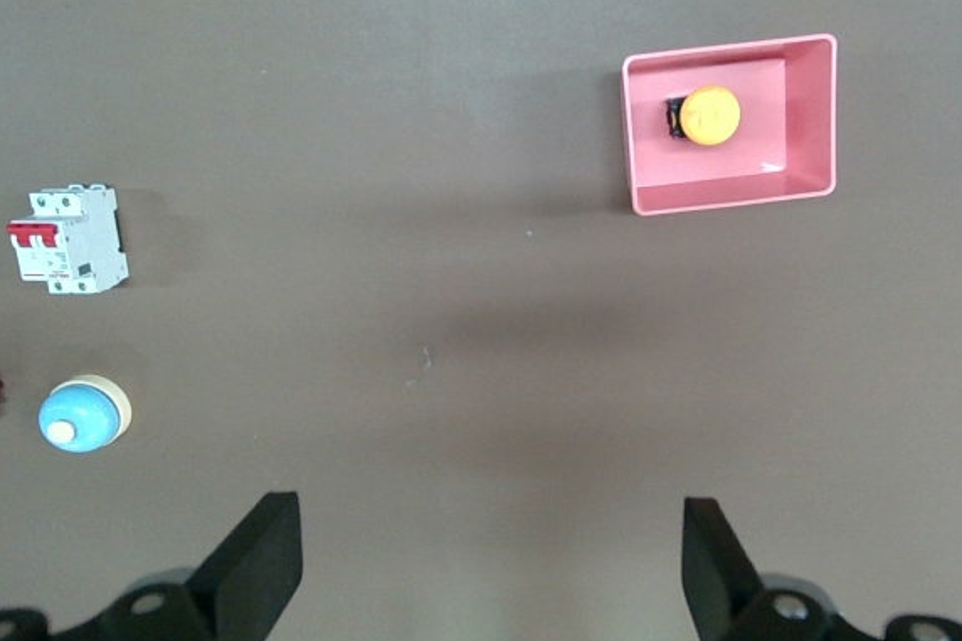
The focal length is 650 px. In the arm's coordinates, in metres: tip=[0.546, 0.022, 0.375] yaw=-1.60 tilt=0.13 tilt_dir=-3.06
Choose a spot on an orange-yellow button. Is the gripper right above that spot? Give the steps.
Orange-yellow button: at (710, 115)
Spot straight below the gripper: (515, 239)
Error right in the image ≈ 0.131 m
Error up in the image ≈ 0.096 m
Image right, in the arm's axes = (cos(yaw), sin(yaw)) = (cos(-1.60), sin(-1.60)) = (-0.029, -1.000)
Image up, in the arm's axes = (-sin(yaw), cos(yaw)) = (1.000, -0.029)
Move = error right × image right + error up × image up = 0.131 × (-0.029, -1.000) + 0.096 × (1.000, -0.029) = (0.092, -0.134) m
New position = tip + move = (0.546, 0.022) + (0.092, -0.134) = (0.638, -0.112) m
Length of the move = √(0.092² + (-0.134)²) = 0.163 m
Lined up (within 0.02 m)? 0.163 ≥ 0.02, so no
